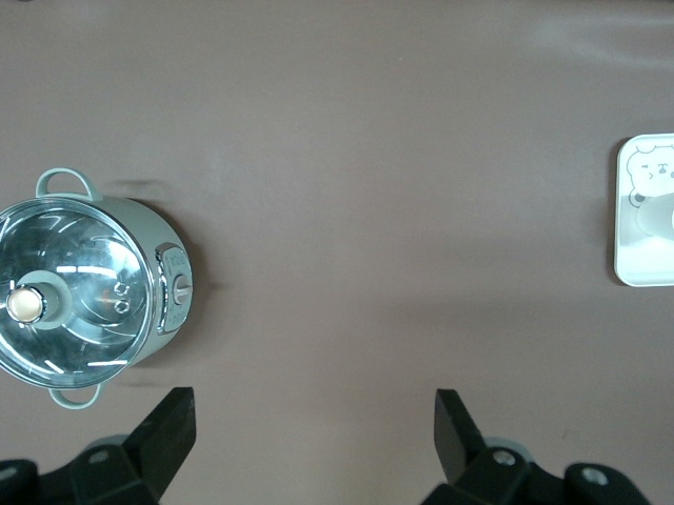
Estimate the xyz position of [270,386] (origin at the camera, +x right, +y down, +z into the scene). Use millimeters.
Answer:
(-111, 205, 646)

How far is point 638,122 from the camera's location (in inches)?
23.11

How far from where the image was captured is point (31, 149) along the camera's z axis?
0.618 meters

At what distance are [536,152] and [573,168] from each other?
60 millimetres

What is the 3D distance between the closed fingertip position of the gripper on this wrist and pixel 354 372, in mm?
490

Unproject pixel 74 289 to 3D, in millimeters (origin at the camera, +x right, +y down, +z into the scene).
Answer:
(-366, 45, 557)

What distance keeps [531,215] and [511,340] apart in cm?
19.3

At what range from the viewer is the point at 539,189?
60.1 centimetres

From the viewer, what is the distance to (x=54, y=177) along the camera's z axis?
61.8cm

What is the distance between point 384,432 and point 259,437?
201 millimetres

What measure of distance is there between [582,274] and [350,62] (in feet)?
1.537

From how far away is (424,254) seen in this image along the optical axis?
0.616 metres

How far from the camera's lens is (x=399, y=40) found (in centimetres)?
58.6

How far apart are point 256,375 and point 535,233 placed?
0.481 metres

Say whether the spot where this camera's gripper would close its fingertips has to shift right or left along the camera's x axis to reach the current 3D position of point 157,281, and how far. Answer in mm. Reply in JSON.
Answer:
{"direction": "left", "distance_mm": 217}

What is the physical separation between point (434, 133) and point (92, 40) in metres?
0.524

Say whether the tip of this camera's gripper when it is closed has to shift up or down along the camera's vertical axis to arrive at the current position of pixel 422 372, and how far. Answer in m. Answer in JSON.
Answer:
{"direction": "down", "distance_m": 0.118}

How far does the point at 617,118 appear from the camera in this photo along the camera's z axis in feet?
1.927

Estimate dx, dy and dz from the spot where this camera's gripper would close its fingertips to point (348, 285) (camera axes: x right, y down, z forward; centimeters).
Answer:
(2.2, -1.9, 46.1)

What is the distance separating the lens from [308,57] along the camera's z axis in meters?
0.592

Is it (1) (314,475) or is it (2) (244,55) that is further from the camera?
(1) (314,475)

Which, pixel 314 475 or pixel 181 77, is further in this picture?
pixel 314 475

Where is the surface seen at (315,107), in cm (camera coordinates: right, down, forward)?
(-3.7, -22.0, 59.9)

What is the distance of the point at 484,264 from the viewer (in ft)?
2.018

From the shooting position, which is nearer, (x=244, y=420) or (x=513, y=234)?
(x=513, y=234)
